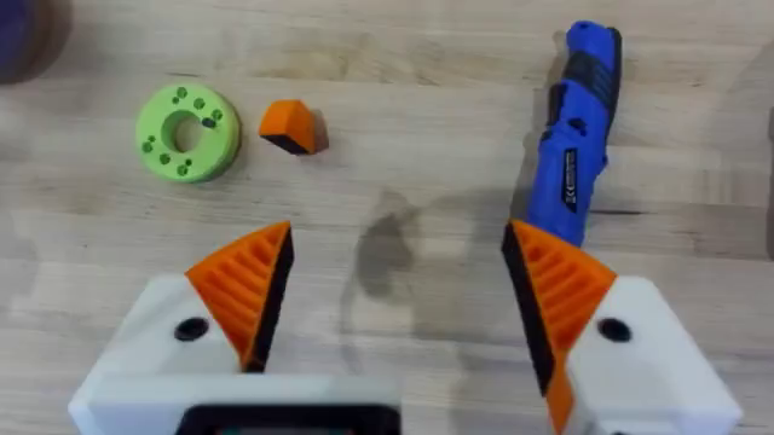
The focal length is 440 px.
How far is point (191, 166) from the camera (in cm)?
38.8
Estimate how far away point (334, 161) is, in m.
0.401
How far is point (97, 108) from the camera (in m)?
0.417
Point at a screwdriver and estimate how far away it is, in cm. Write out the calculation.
Position in the image: (579, 139)
Opposite edges: (546, 124), (606, 140)
Apparent span = sqrt((606 - 546)**2 + (140 - 124)**2) = 62 px
True span ~ 4.7 cm
Depth = focal length * true span / apparent span = 440 * 4.7 / 62 = 33.4 cm
